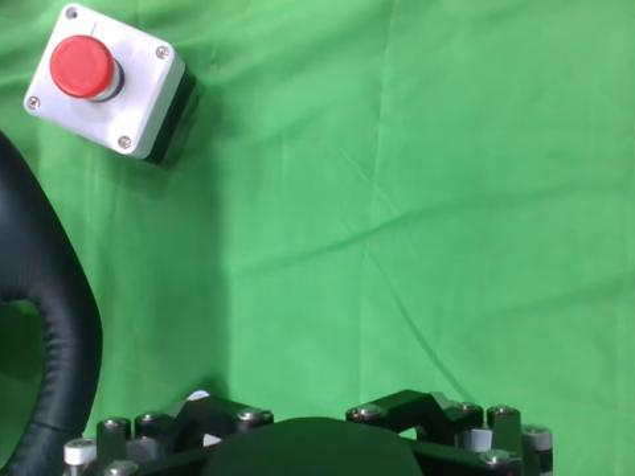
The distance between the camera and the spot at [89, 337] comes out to 13.5 in.
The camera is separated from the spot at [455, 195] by 16.8 in.
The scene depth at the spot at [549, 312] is 16.9 in.
